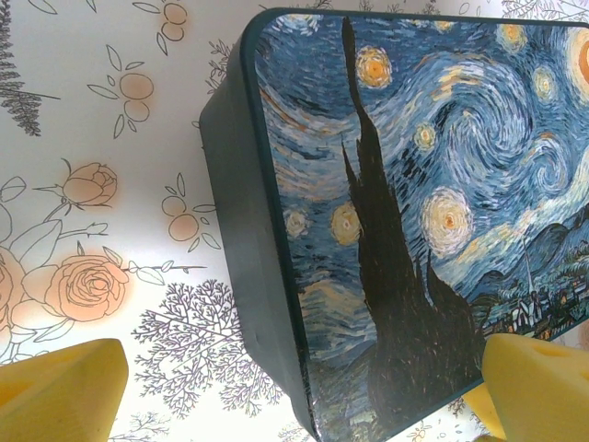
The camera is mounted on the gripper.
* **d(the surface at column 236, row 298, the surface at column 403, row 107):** 10.3 cm.
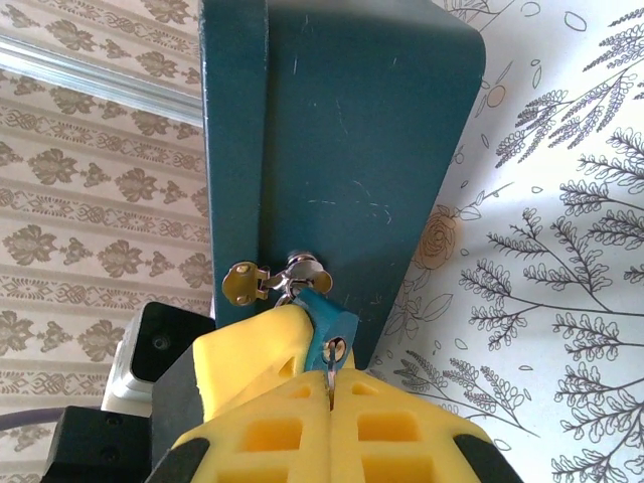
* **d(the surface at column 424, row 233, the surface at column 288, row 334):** 9.7 cm.
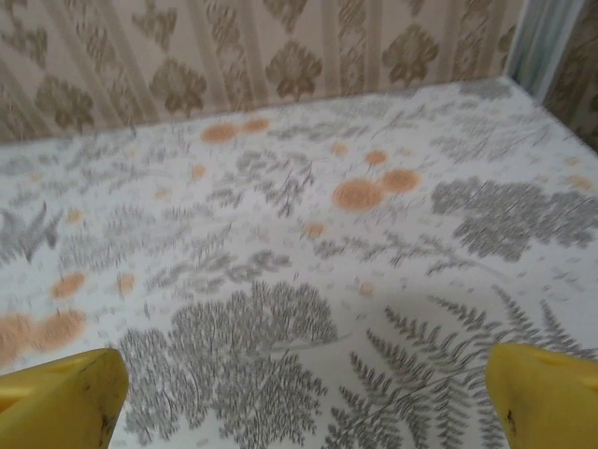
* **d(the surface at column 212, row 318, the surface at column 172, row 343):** 2.9 cm.
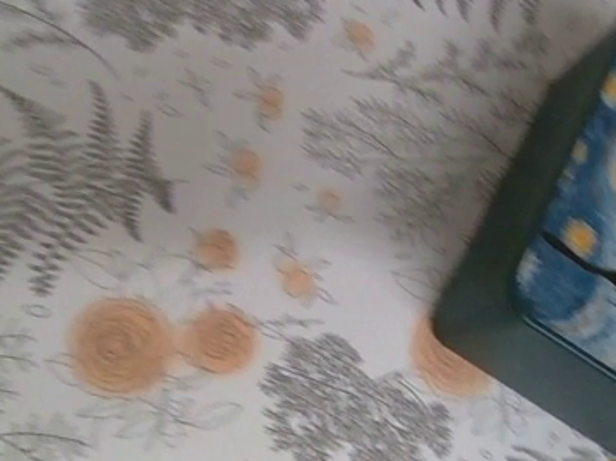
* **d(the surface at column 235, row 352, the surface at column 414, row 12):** 20.1 cm.
